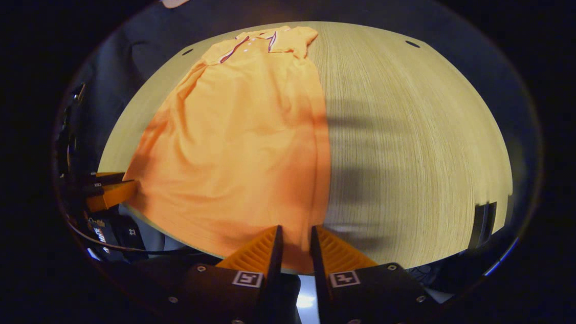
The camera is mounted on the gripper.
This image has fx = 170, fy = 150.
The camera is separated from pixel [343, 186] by 145 mm.
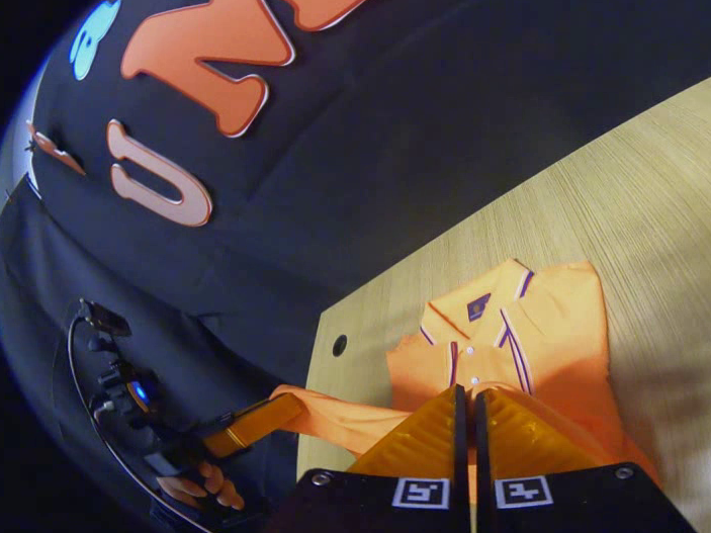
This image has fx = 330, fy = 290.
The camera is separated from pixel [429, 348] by 411 mm.
